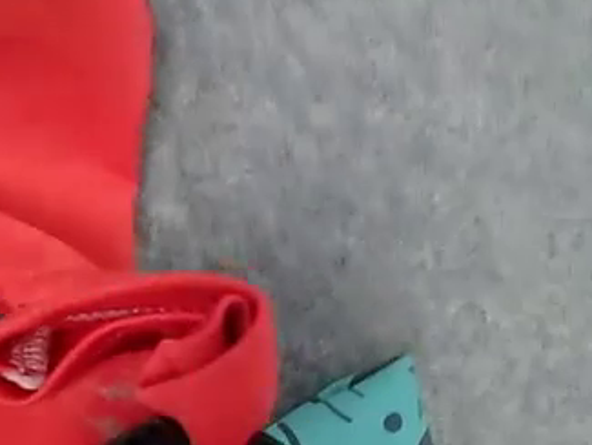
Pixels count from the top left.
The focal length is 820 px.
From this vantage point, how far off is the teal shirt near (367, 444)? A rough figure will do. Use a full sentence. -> The depth of the teal shirt near (367, 444) is 345 millimetres.
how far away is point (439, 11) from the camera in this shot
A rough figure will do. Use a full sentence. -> From the viewpoint of this photo, point (439, 11) is 388 millimetres away.
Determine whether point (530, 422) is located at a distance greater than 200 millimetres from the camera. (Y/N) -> Y
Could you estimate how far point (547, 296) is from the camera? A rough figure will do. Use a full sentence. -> The distance from the camera to point (547, 296) is 428 millimetres.
